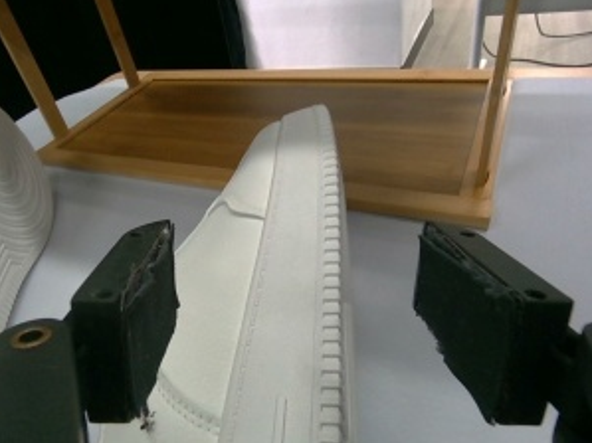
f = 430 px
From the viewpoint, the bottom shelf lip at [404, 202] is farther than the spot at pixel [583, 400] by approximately 24.4 cm.
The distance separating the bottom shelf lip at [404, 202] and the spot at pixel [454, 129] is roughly 11.2 cm.
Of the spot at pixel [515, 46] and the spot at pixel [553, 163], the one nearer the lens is the spot at pixel [553, 163].
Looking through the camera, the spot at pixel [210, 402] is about 13.0 cm away.
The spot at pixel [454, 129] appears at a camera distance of 37.9 cm.
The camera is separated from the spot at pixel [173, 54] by 160.3 cm.
